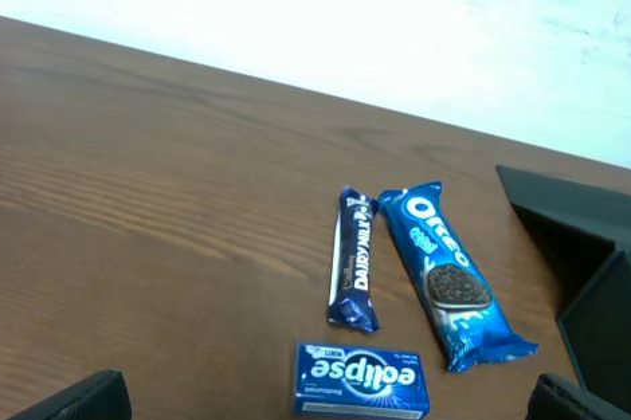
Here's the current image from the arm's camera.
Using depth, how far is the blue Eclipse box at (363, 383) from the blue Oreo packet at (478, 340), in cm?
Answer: 8.0 cm
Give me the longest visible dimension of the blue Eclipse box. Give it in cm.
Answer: 7.5 cm
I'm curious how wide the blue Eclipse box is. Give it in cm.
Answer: 3.9 cm
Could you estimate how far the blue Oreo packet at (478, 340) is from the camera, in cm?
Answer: 27.0 cm
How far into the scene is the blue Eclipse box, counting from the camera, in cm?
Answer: 24.6 cm
